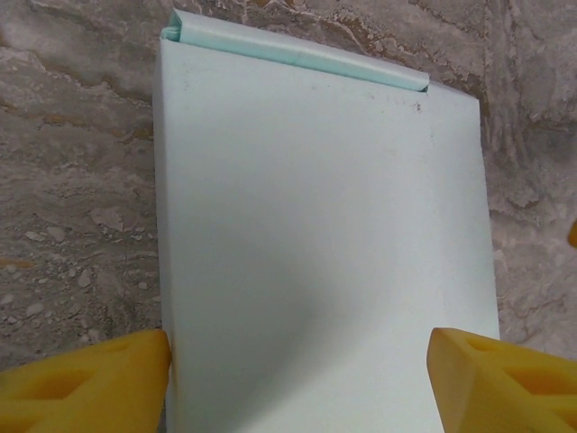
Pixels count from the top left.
- Find the depth of the spot at pixel (474, 204). I need it in cm. Format: JSON
- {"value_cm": 15.1}
- depth of the spot at pixel (220, 254)
I need it in cm. Format: JSON
- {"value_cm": 9.7}
- Please determine whether the spot at pixel (36, 373) is closer to the camera than the spot at pixel (541, 244). Format: JSON
- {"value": true}
- Based on this photo, what's the distance between the spot at pixel (496, 347) and the spot at pixel (541, 244) in cm? Format: JSON
- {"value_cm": 22.3}
- I'm trying to tell which is farther from the camera, the spot at pixel (141, 292) or the spot at pixel (496, 347). Format: JSON
- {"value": "spot at pixel (141, 292)"}
